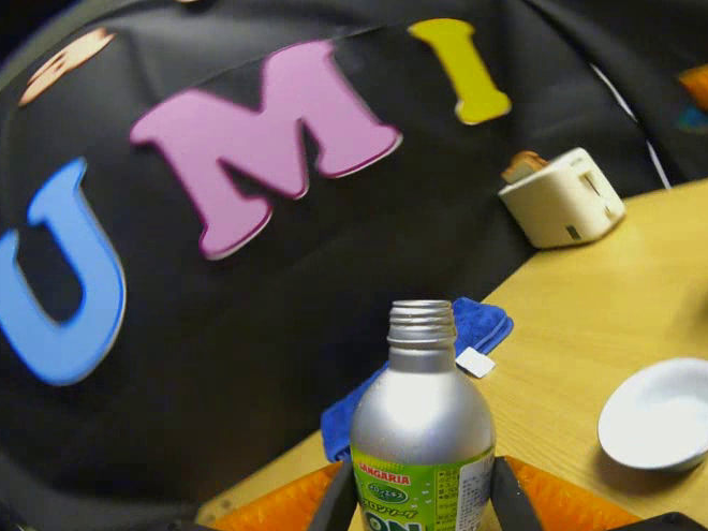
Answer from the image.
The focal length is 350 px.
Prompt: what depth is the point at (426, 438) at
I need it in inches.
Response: approximately 3.8 inches

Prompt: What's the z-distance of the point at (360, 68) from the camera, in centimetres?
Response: approximately 55.0 centimetres

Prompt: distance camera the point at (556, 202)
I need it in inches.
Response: approximately 20.1 inches

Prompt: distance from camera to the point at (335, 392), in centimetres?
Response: approximately 50.8 centimetres

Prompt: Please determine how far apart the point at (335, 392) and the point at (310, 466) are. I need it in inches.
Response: approximately 5.6 inches

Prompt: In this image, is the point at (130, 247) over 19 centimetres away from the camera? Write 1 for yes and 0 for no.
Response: 1

